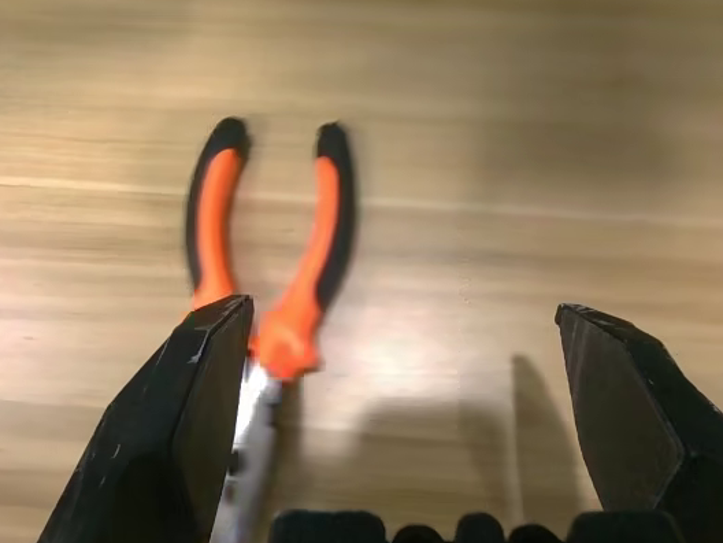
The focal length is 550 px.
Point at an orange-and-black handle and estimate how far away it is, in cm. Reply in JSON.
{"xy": [282, 347], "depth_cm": 17.7}
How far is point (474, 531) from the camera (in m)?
0.062
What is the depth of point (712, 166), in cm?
19.7
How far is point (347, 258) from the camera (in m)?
0.192
